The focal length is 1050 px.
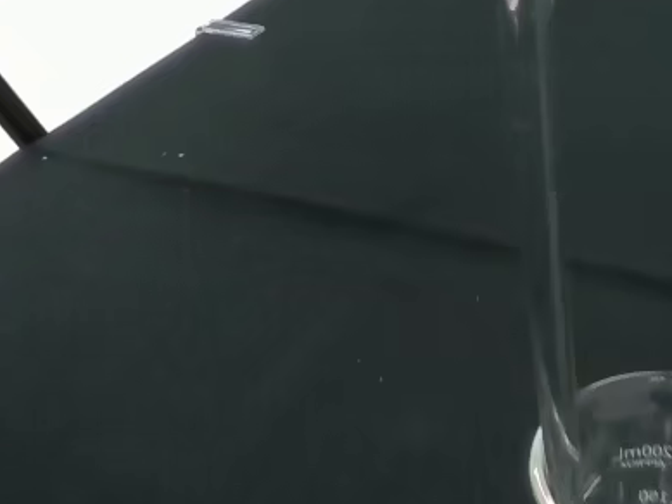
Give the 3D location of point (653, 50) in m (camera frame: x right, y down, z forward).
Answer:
(0.192, -0.122, 0.641)

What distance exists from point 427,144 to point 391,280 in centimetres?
12.6

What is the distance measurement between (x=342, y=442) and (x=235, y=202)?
188mm

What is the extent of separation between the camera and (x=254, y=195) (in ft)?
1.795

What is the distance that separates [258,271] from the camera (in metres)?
0.491

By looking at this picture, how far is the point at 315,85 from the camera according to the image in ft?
2.133

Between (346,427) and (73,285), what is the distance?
168 millimetres

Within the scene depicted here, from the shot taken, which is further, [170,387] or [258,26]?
[258,26]

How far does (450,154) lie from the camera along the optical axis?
56.3 cm

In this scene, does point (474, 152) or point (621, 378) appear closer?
point (621, 378)

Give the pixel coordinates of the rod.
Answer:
[546,223]

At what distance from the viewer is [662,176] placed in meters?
0.523

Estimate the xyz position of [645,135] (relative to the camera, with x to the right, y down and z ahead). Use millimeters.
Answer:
(163, -62, 558)

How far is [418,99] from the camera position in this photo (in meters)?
0.620

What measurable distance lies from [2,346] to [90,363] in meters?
0.045

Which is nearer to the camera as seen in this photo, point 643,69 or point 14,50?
point 643,69

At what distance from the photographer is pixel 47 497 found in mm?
386

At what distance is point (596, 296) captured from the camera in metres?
0.449
